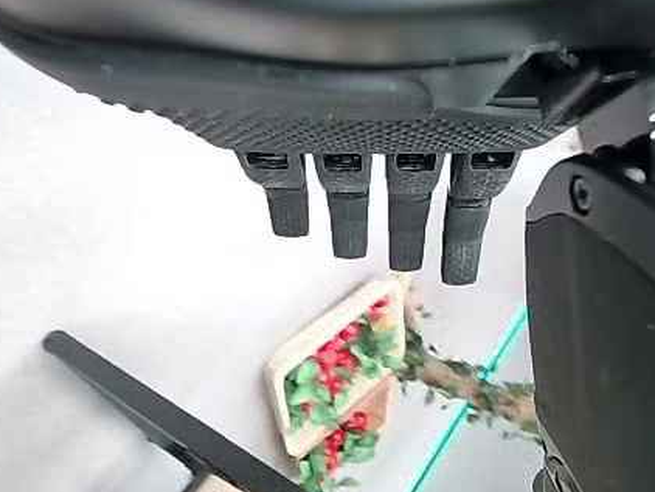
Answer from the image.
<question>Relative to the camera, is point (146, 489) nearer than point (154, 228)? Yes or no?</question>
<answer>No</answer>
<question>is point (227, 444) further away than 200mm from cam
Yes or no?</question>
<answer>Yes</answer>
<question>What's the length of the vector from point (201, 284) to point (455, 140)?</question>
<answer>811mm</answer>
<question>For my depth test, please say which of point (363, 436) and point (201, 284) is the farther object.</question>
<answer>Point (363, 436)</answer>
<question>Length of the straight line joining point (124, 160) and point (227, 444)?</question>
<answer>408mm</answer>
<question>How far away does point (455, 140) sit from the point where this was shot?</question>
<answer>92mm</answer>
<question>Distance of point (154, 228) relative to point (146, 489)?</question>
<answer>512mm</answer>
